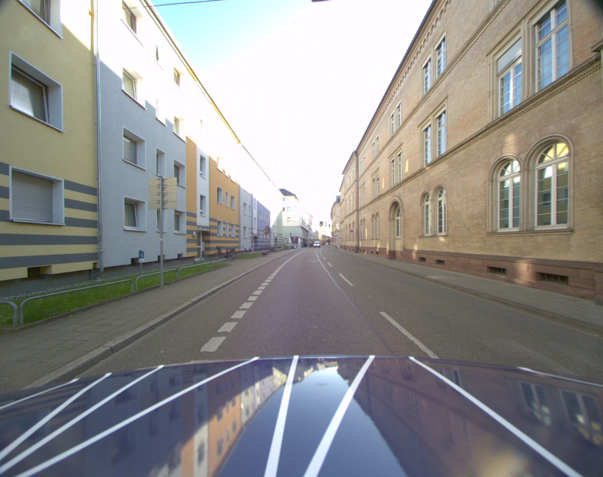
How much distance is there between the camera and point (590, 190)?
5.78m

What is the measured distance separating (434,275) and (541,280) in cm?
387

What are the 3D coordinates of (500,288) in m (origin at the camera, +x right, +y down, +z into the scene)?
(6.74, 1.69, 7.73)

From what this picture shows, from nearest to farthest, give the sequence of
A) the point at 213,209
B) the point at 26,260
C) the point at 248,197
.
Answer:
the point at 26,260, the point at 213,209, the point at 248,197

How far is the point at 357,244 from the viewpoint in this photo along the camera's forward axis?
31210mm

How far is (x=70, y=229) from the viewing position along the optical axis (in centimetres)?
678

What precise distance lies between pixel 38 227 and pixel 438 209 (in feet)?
53.9

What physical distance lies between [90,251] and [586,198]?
1450cm

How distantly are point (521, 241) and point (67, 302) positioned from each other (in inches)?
519

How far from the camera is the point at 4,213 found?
204 inches

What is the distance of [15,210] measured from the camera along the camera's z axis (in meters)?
5.63

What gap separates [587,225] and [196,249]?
1660 centimetres

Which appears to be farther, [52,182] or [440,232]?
[440,232]

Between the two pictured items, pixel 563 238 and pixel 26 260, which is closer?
pixel 26 260

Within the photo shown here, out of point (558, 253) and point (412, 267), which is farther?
point (412, 267)

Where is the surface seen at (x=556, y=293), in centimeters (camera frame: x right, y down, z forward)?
(711, 154, 640)

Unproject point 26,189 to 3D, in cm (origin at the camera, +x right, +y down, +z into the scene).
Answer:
(-738, -131, 587)

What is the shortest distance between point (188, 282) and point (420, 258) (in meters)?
13.0

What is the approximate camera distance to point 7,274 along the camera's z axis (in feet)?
17.1

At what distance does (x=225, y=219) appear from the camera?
20.0 meters

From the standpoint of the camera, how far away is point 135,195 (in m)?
9.44

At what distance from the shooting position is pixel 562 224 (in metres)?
6.88

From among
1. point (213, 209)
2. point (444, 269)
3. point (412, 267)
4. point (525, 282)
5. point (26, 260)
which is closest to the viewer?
point (26, 260)
